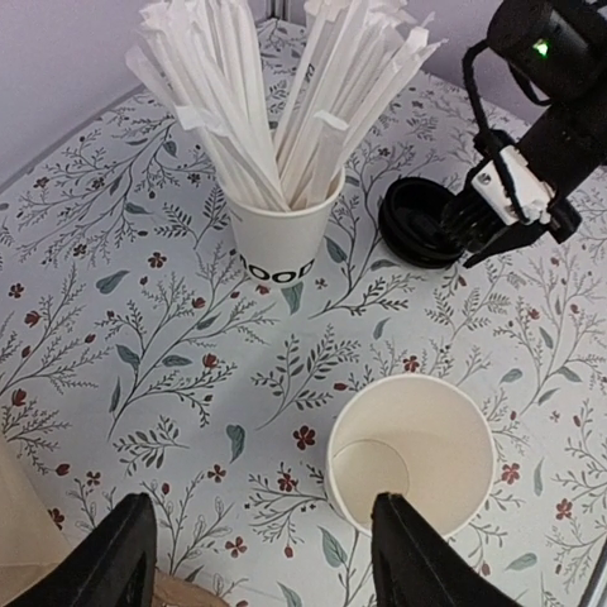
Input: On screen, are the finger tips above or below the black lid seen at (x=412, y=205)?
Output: below
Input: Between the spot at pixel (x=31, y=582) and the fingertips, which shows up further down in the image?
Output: the spot at pixel (x=31, y=582)
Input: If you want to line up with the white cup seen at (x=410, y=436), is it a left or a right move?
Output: right
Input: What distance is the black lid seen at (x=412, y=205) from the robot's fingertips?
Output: about 14.0 inches
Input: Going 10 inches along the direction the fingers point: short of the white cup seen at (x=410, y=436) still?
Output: no
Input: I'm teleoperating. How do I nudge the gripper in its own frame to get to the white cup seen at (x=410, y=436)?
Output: right: 3.7 inches; down: 4.1 inches; forward: 5.2 inches
